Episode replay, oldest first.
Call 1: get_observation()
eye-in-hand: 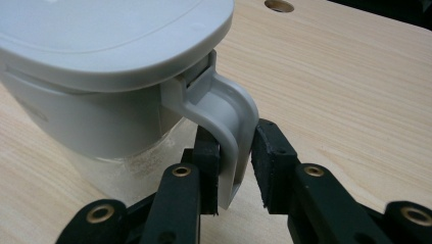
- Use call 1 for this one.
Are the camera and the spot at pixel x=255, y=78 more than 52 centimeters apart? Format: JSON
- {"value": false}
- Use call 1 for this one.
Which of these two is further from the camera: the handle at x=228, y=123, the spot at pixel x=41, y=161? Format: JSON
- {"value": "spot at pixel x=41, y=161"}
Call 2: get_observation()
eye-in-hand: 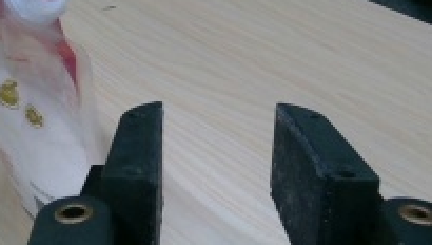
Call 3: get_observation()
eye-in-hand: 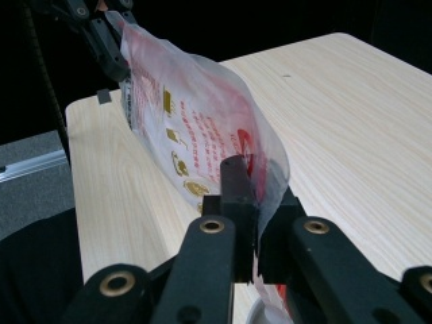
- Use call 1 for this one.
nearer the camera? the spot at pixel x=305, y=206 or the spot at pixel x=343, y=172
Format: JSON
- {"value": "spot at pixel x=305, y=206"}
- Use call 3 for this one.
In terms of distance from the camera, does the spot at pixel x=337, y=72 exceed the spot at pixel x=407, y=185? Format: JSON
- {"value": true}
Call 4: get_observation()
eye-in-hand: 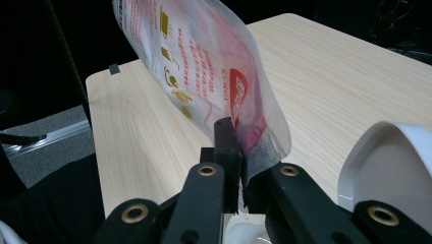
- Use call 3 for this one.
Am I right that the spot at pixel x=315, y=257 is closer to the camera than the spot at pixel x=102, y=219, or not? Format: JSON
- {"value": true}
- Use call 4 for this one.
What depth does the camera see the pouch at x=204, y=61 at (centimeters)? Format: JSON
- {"value_cm": 12.1}
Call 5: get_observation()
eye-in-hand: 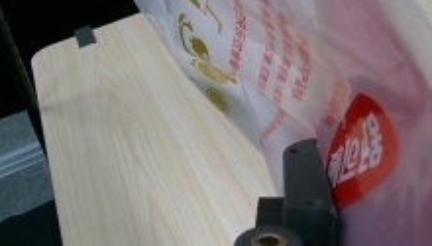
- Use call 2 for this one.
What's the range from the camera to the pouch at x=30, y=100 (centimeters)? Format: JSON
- {"value_cm": 21.7}
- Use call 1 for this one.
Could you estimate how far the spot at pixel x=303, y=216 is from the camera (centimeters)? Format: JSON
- {"value_cm": 6.9}
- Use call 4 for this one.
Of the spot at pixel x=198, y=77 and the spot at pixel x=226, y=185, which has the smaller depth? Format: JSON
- {"value": "spot at pixel x=226, y=185"}
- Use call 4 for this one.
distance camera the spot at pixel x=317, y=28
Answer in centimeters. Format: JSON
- {"value_cm": 56.2}
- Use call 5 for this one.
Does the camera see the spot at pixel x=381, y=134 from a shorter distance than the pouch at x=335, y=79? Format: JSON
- {"value": true}
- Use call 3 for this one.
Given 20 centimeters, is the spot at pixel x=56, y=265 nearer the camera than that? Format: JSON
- {"value": false}
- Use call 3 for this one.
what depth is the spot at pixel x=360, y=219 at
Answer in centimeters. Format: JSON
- {"value_cm": 31.0}
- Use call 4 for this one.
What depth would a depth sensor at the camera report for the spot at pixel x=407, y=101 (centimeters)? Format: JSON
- {"value_cm": 35.2}
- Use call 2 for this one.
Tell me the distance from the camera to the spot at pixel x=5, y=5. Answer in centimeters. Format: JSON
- {"value_cm": 16.9}
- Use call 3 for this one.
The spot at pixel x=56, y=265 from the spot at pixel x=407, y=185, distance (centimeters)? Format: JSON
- {"value_cm": 43.9}
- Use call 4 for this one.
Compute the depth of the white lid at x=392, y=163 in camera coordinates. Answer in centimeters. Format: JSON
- {"value_cm": 11.0}
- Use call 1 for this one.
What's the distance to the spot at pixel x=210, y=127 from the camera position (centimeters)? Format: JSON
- {"value_cm": 8.1}
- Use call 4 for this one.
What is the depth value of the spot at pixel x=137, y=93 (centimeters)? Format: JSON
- {"value_cm": 44.1}
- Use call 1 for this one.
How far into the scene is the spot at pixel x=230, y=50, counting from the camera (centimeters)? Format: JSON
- {"value_cm": 26.5}
